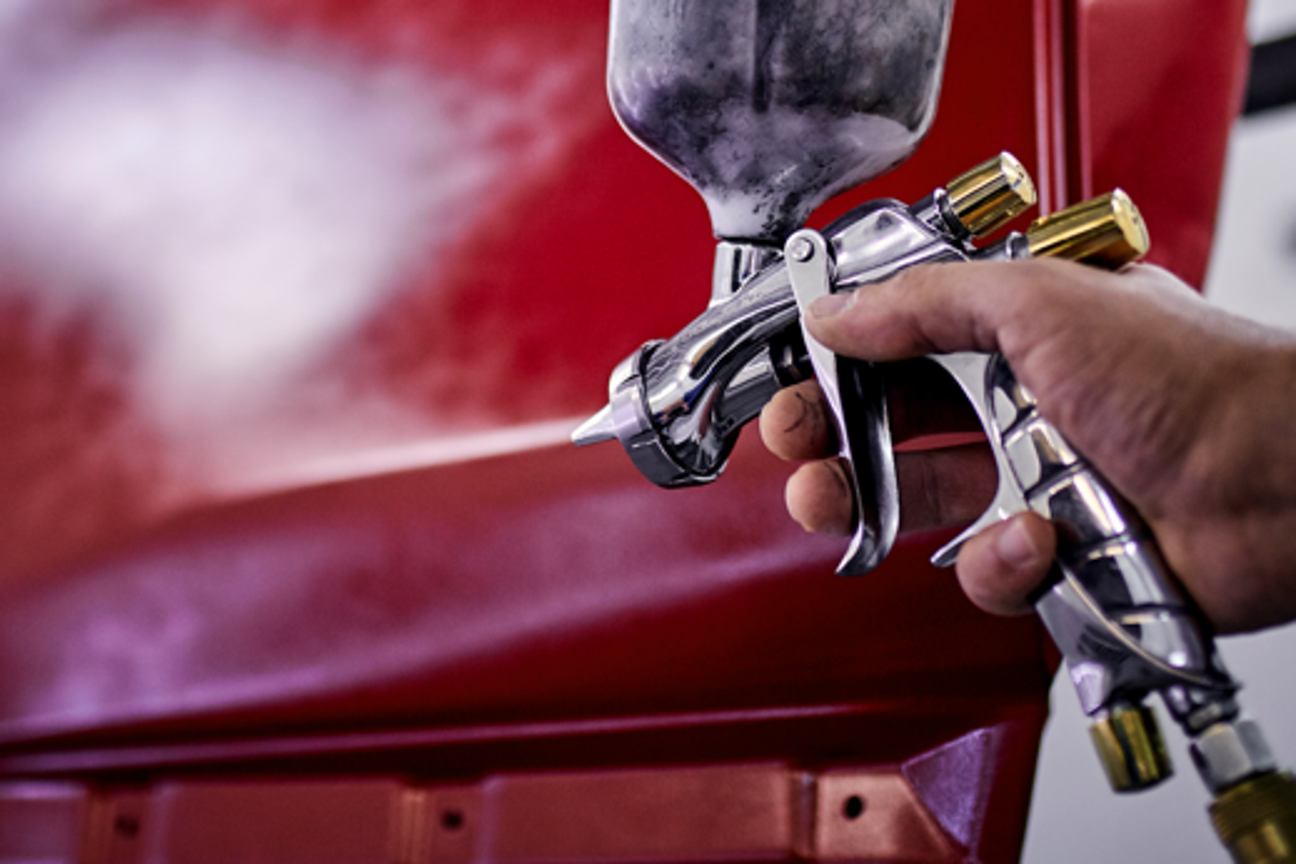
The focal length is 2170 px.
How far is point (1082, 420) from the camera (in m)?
0.545
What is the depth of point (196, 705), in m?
0.819
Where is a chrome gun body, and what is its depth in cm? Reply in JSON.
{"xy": [1032, 458], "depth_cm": 53.5}
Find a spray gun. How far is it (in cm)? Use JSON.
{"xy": [822, 111], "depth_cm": 54.6}
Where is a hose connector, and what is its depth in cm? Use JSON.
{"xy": [1289, 862], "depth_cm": 47.1}
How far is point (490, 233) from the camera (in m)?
0.769
